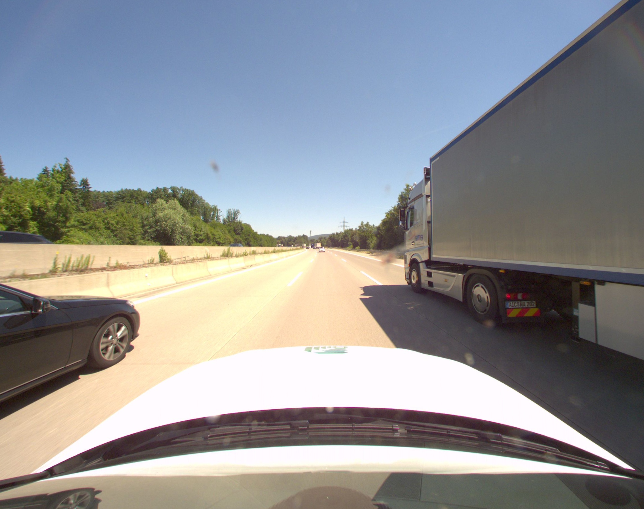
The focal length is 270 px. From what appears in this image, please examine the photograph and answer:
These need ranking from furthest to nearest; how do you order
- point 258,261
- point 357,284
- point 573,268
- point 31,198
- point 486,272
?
point 31,198 → point 258,261 → point 357,284 → point 486,272 → point 573,268

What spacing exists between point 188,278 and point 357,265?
13020 mm

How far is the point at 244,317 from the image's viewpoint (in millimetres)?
5969

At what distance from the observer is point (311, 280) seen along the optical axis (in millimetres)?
12518

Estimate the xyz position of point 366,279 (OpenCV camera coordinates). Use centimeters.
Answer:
(213, 116, 1272)

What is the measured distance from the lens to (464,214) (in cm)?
562

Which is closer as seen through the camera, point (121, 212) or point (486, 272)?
point (486, 272)

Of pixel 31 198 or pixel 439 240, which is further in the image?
pixel 31 198

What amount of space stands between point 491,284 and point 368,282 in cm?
676

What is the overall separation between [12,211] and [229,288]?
35020 mm

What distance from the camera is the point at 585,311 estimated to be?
347cm

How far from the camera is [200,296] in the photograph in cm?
869

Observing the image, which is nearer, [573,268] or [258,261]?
[573,268]

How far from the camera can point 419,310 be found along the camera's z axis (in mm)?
6401

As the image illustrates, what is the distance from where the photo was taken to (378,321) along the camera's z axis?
5486 millimetres

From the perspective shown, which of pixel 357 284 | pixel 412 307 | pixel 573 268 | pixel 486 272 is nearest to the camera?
pixel 573 268

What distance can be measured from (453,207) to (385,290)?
4.14 meters

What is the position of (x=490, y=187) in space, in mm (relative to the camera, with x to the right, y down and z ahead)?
(2996, -1182, 4696)

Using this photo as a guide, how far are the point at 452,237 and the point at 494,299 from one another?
182cm

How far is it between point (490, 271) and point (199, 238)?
7236 centimetres

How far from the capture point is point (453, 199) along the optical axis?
5.94m

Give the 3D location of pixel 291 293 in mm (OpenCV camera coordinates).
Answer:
(-1036, 1287, 9113)

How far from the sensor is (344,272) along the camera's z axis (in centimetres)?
1625
